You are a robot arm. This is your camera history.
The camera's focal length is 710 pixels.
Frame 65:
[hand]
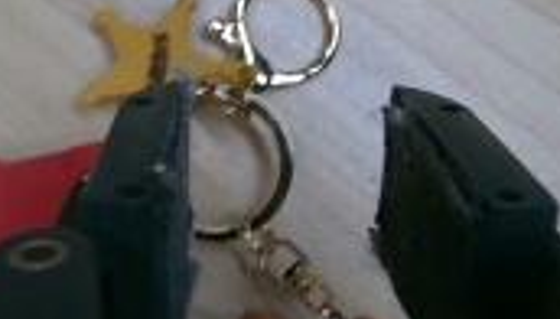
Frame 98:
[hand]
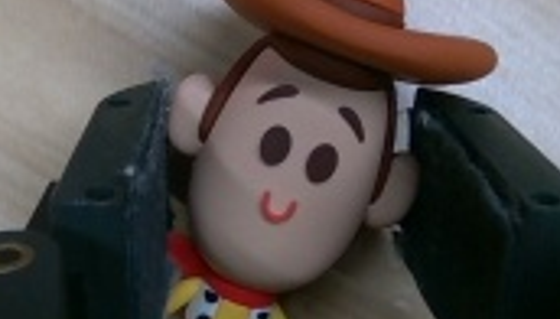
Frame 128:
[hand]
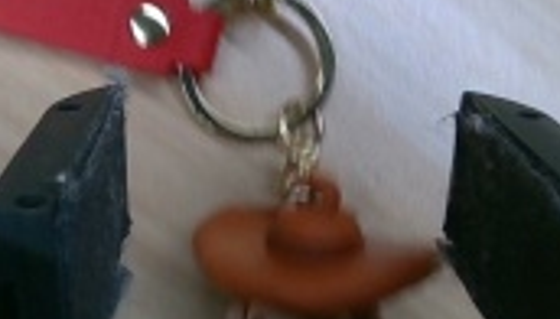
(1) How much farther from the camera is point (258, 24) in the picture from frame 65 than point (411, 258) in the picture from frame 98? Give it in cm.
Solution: 5 cm
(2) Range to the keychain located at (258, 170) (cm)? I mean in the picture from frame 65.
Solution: about 14 cm
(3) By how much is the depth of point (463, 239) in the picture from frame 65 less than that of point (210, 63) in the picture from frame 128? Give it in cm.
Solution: 6 cm
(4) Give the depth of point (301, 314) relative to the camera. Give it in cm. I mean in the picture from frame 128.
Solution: about 12 cm
